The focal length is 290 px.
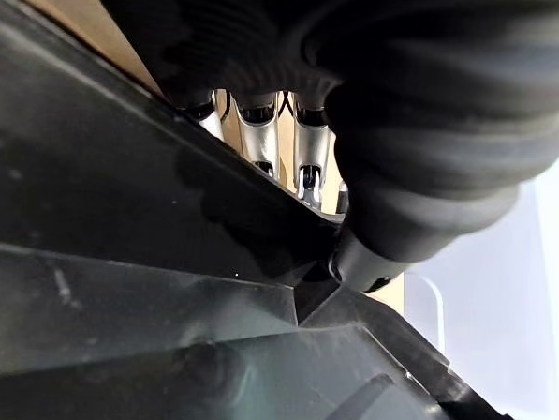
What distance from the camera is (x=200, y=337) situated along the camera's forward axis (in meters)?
0.087

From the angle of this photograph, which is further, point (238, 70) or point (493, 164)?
point (238, 70)

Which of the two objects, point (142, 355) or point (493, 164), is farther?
point (142, 355)

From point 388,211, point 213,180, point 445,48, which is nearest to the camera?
point 445,48

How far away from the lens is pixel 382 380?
11.9 cm

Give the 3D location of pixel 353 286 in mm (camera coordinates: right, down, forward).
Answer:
(25, 25, 95)

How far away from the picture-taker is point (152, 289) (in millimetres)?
90

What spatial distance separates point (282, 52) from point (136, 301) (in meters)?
0.075

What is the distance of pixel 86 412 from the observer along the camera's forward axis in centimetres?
5.8

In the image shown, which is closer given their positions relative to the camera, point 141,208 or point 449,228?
point 449,228

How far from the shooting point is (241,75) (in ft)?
0.267

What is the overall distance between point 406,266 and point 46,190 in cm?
9.4

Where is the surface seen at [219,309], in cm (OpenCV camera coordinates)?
(-2.1, 3.5, 10.0)

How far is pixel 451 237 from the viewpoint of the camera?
6.6 centimetres

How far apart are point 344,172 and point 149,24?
5.6 cm

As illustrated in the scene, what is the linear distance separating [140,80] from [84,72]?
0.50 inches

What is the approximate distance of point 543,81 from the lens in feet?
0.143

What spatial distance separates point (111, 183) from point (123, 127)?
15 mm

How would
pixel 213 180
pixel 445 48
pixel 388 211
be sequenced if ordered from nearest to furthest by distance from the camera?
1. pixel 445 48
2. pixel 388 211
3. pixel 213 180

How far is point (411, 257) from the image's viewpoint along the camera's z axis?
76 mm

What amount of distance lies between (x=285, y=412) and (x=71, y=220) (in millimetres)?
80

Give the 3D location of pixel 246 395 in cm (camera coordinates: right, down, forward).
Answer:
(-0.9, 5.4, 8.2)

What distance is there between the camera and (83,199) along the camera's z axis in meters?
0.075
